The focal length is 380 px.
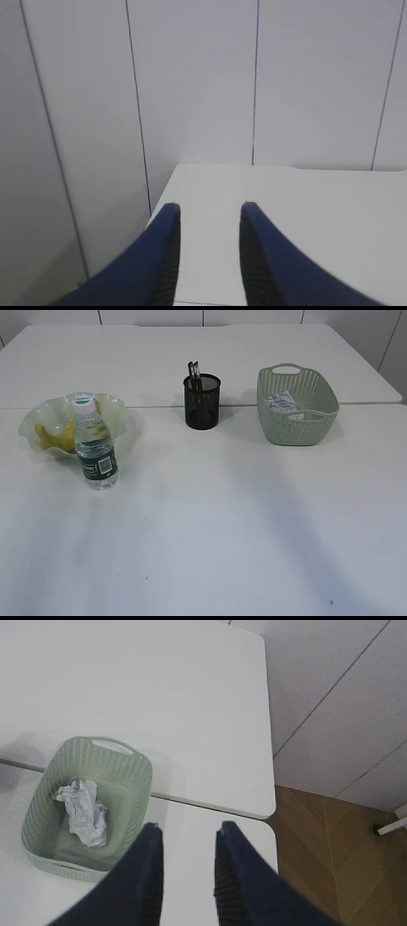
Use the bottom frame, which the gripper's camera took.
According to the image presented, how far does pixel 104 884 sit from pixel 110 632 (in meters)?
0.91

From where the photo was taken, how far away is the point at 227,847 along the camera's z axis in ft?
0.33

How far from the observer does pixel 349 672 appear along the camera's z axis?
1.14 meters

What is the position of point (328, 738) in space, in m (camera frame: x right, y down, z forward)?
(0.461, -0.128, 1.405)

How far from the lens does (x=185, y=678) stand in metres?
0.88

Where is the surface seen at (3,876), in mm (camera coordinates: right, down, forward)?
(-284, 147, 539)

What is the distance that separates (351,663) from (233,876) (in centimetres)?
116.4

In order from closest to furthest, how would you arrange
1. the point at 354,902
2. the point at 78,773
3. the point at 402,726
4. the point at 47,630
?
the point at 78,773
the point at 47,630
the point at 402,726
the point at 354,902

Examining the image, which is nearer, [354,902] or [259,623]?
[259,623]

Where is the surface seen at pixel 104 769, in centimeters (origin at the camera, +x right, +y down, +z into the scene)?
(-17.2, -0.7, 65.0)

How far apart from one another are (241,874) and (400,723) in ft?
4.60

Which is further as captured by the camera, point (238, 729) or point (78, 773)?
point (238, 729)

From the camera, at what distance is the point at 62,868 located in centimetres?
51.1

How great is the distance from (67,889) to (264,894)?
0.54 meters

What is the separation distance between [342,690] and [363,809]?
2.487 ft

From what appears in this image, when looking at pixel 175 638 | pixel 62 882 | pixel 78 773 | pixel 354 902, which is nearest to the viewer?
pixel 62 882

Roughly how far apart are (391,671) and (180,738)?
2.396 ft

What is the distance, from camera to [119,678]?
2.674 feet

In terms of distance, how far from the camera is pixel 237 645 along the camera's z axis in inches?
39.66

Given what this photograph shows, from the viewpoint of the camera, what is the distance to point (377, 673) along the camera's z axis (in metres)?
1.13

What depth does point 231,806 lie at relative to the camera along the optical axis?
72.5 cm

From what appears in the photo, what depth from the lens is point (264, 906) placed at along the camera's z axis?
75 millimetres
